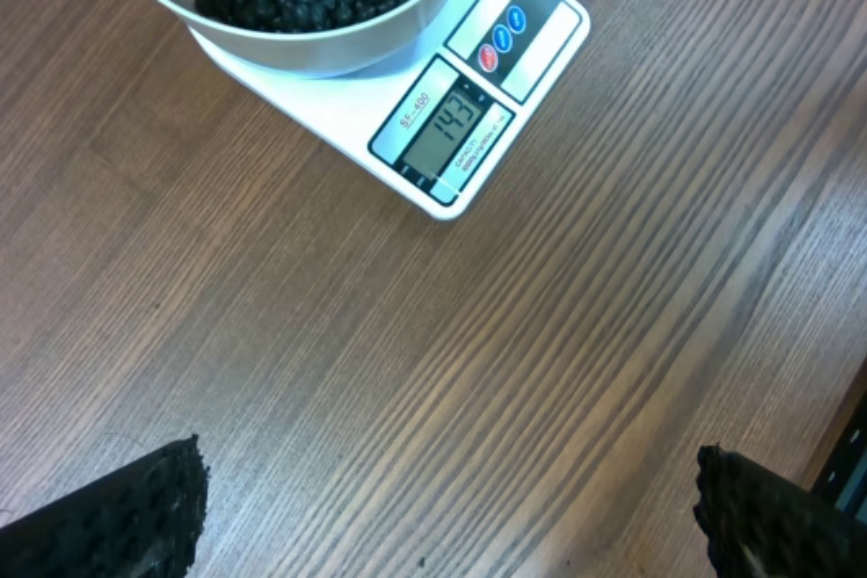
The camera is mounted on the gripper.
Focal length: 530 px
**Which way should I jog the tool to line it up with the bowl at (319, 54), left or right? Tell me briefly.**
Going by the photo, left.

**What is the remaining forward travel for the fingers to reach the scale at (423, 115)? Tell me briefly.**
Around 226 mm to go.

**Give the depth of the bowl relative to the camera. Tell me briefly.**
It's 217 mm away.

